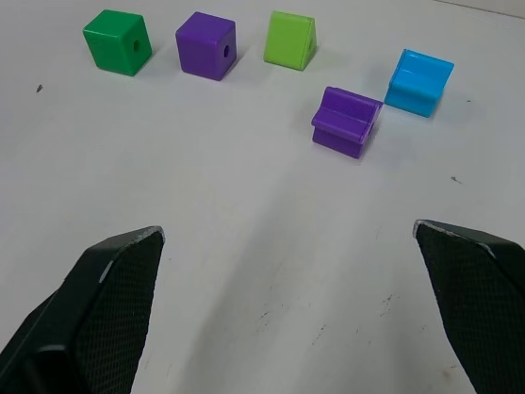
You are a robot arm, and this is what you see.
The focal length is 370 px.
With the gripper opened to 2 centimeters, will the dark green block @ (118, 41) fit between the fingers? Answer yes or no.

No.

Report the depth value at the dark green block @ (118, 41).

223 millimeters.

